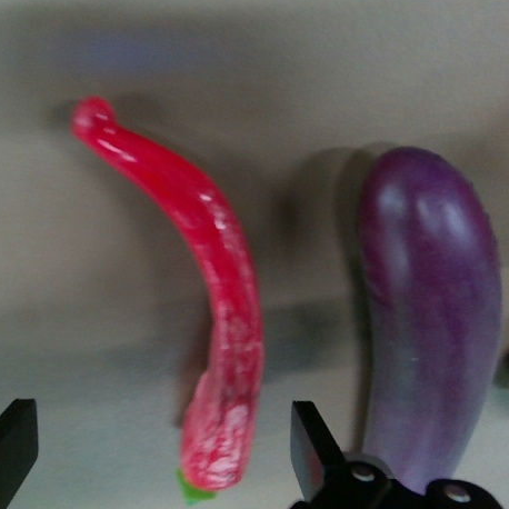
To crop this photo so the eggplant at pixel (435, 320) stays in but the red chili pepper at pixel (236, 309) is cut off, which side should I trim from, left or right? left
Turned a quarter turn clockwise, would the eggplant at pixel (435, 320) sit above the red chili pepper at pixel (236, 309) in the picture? no
